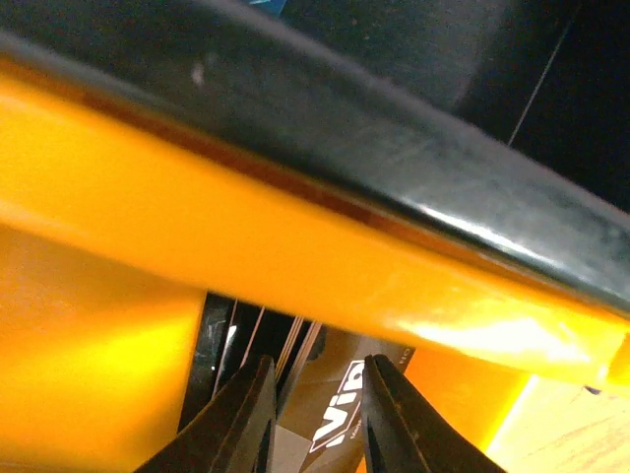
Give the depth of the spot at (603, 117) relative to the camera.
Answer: 12.5cm
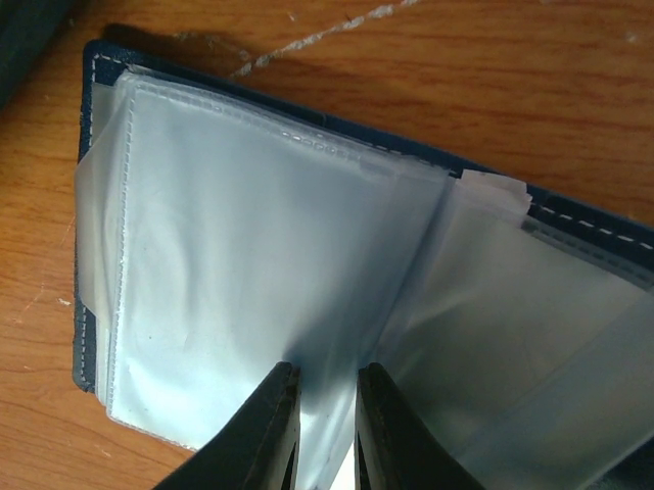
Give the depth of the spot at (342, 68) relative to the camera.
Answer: 7.9cm
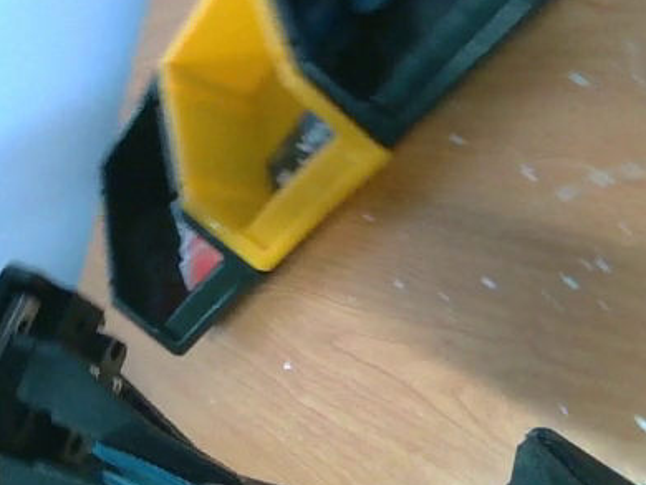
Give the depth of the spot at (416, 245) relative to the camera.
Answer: 36.2cm
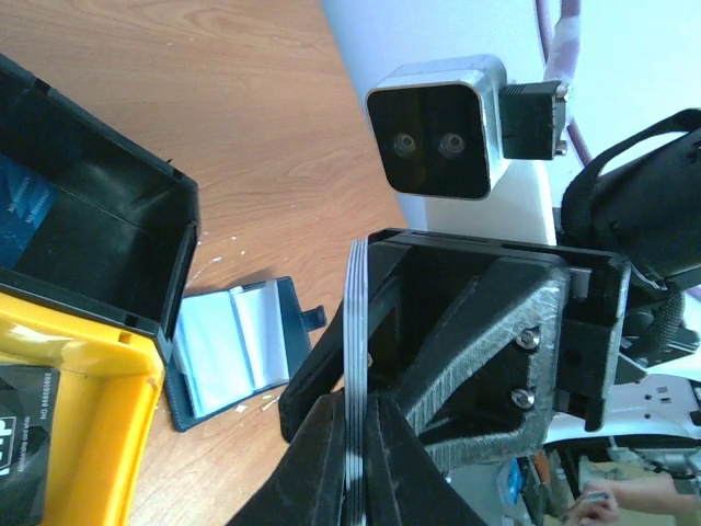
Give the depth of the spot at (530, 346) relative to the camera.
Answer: 13.1cm
